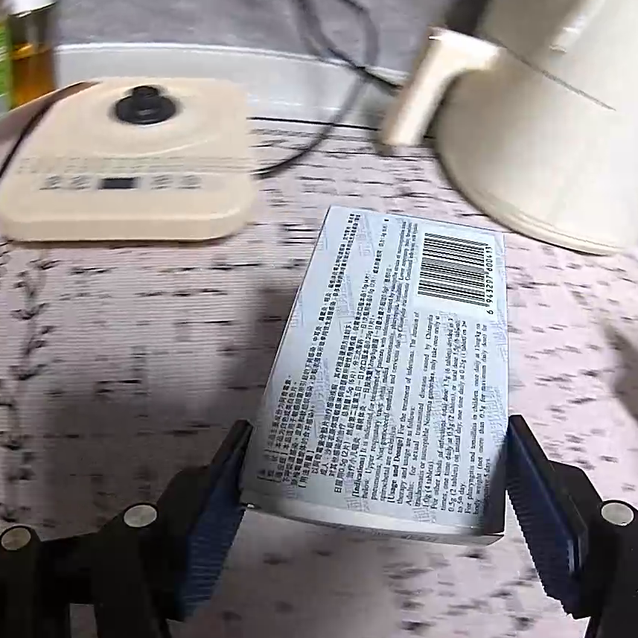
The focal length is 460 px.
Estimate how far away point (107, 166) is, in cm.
24.3
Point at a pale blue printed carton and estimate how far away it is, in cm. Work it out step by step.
Pixel: (392, 377)
Opposite edges: (275, 356), (507, 391)
Apparent span = √((507 - 275)² + (391 - 356)²) = 235 px
Real span ≈ 6.3 cm
Distance = focal length × real span / apparent span = 460 × 6.3 / 235 = 12.3 cm
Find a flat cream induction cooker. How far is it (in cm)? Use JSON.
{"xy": [128, 176], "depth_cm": 24.2}
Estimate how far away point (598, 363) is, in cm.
28.9
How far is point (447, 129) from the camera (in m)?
0.404
